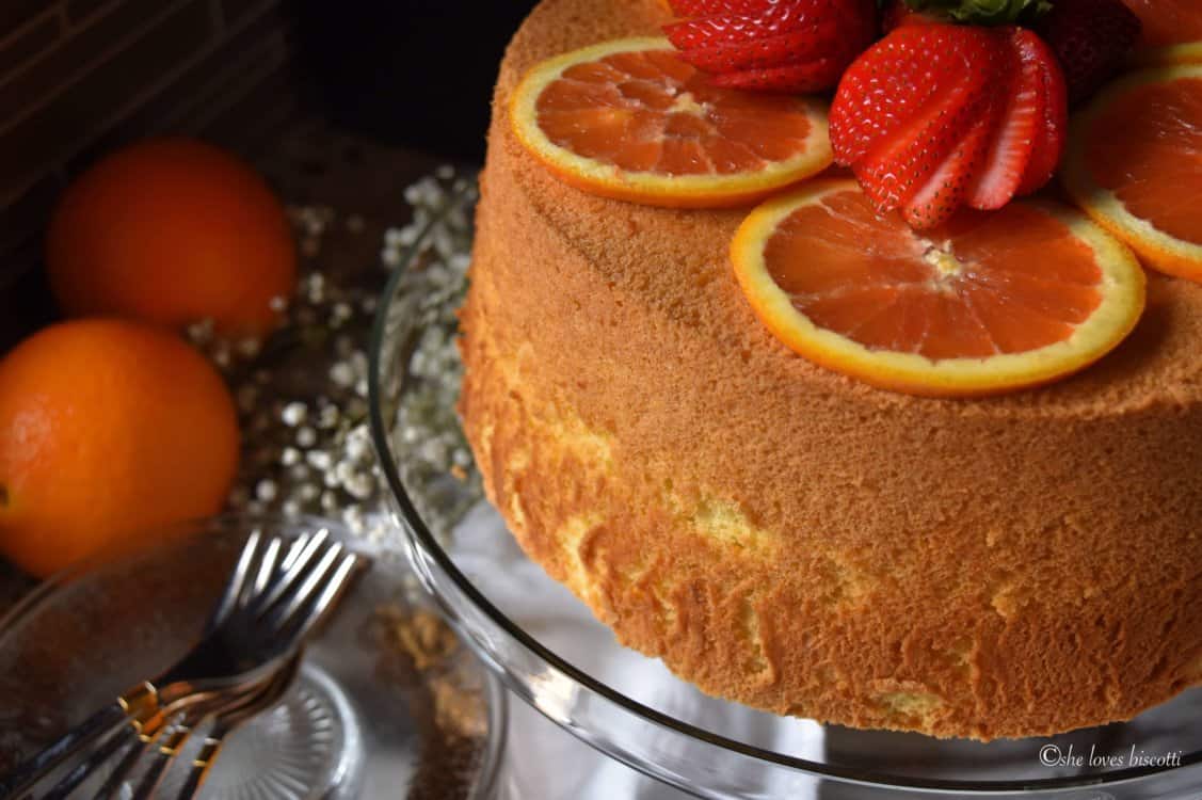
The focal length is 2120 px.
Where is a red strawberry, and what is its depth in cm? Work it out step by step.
Pixel: (948, 118)
Opposite edges: (831, 140), (1063, 99)
Apparent span = √((1063 - 831)² + (140 - 99)²) = 236 px
Actual span ≈ 4.5 cm
Depth = focal length · actual span / apparent span = 2120 · 4.5 / 236 = 40.4 cm
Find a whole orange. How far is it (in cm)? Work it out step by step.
Pixel: (171, 239)
Opposite edges: (50, 227), (293, 252)
Apparent span = √((293 - 50)² + (252 - 227)²) = 244 px
Actual span ≈ 6.7 cm
Depth = focal length · actual span / apparent span = 2120 · 6.7 / 244 = 58.2 cm
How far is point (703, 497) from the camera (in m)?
0.419
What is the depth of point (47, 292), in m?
0.606
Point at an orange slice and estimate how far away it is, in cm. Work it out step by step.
Pixel: (936, 292)
Opposite edges: (735, 271), (1142, 310)
Apparent span = √((1142 - 735)² + (310 - 271)²) = 409 px
Actual span ≈ 7.7 cm
Depth = focal length · actual span / apparent span = 2120 · 7.7 / 409 = 39.9 cm
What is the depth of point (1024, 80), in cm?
40.9
